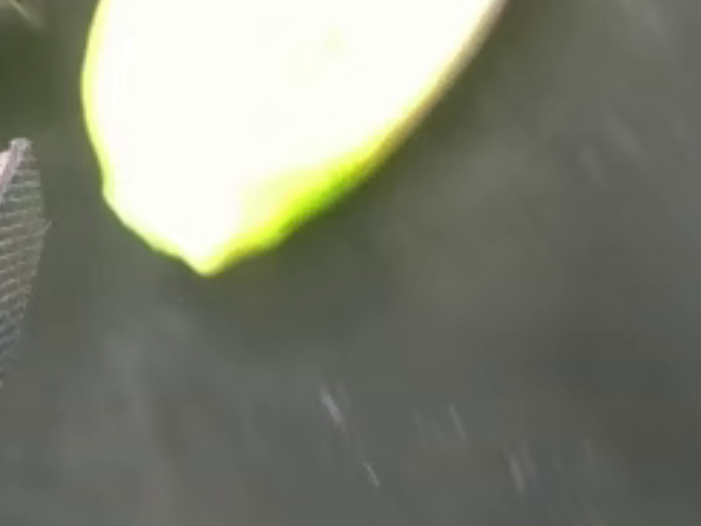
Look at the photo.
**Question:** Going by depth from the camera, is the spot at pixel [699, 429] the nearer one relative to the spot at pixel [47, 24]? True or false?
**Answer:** true

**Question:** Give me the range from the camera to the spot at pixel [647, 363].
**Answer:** about 26.0 cm

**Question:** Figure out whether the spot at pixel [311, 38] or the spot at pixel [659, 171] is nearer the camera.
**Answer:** the spot at pixel [311, 38]

